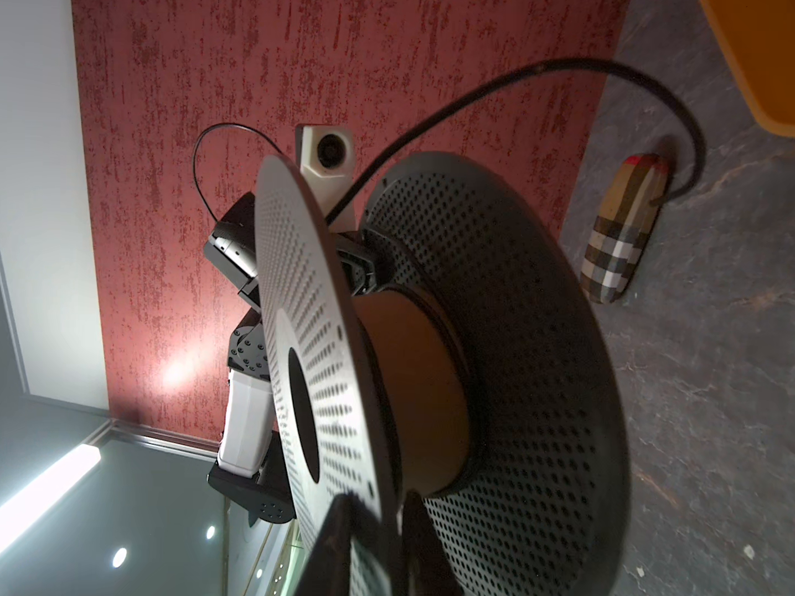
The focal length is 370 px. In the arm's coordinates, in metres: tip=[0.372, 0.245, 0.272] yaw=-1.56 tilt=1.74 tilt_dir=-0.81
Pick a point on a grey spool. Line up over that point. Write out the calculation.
Grey spool: at (532, 527)
Where the gripper would land: right of the image
Gap right in the image ~ 0.003 m
Gap up in the image ~ 0.037 m
Image right, in the arm's axes = (cos(yaw), sin(yaw)) = (cos(-1.56), sin(-1.56)) = (0.011, -1.000)
Image up, in the arm's axes = (-sin(yaw), cos(yaw)) = (1.000, 0.011)
Move = gap right * image right + gap up * image up = 0.003 * (0.011, -1.000) + 0.037 * (1.000, 0.011) = (0.037, -0.003) m
Target = tip + move = (0.372, 0.245) + (0.037, -0.003) = (0.409, 0.242) m
Length of the move = sqrt(0.037**2 + (-0.003)**2) = 0.037 m
Already lined up (within 0.02 m)? 0.037 >= 0.02, so no
